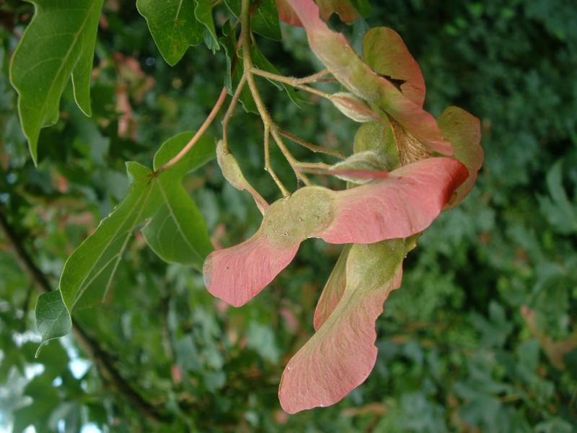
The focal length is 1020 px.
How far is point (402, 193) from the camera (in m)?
0.18
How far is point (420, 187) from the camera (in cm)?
17.5
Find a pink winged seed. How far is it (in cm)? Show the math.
Position in the image: (344, 224)
Edges: (205, 283), (465, 170)
Apparent span = sqrt((465 - 205)^2 + (283 - 170)^2) = 283 px
Physical span: about 5.0 cm
Depth = focal length * physical span / apparent span = 1020 * 5.0 / 283 = 18.0 cm
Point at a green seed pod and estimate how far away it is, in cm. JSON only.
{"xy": [353, 107], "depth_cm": 18.6}
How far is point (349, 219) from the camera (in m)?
0.18
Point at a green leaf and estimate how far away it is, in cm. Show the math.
Position in the image: (121, 224)
Edges: (40, 332), (213, 140)
Apparent span = sqrt((213 - 40)^2 + (332 - 140)^2) = 258 px
Physical span: about 6.0 cm
Depth = focal length * physical span / apparent span = 1020 * 6.0 / 258 = 23.7 cm
